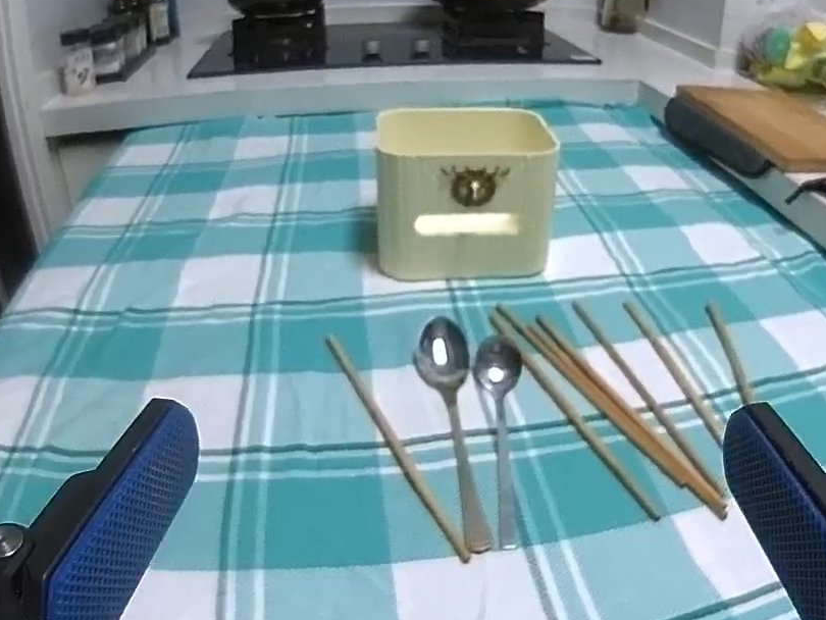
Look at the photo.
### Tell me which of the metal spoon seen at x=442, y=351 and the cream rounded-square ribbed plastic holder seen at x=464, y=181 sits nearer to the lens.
The metal spoon.

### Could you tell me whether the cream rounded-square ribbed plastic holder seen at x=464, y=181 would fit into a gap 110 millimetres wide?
No.

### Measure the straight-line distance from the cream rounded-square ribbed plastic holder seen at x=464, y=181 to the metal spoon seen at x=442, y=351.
~15.0 centimetres.

